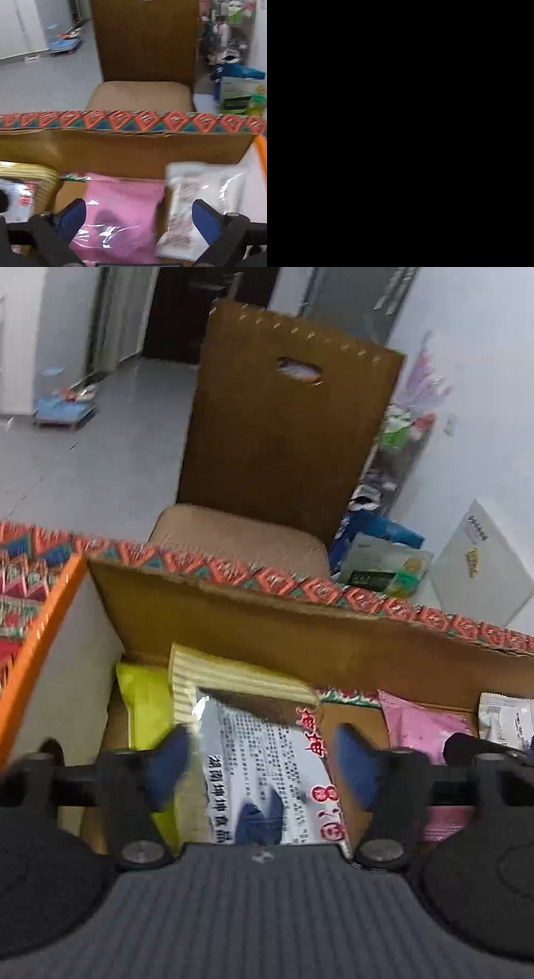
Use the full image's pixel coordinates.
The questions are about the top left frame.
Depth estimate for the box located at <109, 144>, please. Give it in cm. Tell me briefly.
The distance from the camera to the box located at <109, 144> is 17.9 centimetres.
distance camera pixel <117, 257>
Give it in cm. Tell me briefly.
The distance from the camera to pixel <117, 257> is 14.3 centimetres.
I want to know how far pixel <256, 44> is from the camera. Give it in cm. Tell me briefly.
The estimated depth of pixel <256, 44> from the camera is 125.3 centimetres.
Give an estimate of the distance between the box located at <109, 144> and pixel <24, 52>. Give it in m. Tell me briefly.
The Euclidean distance from the box located at <109, 144> to pixel <24, 52> measures 2.655 metres.
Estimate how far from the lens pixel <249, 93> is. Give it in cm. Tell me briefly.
In camera coordinates, pixel <249, 93> has a depth of 112.4 centimetres.
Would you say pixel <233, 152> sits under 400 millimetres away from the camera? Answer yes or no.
yes
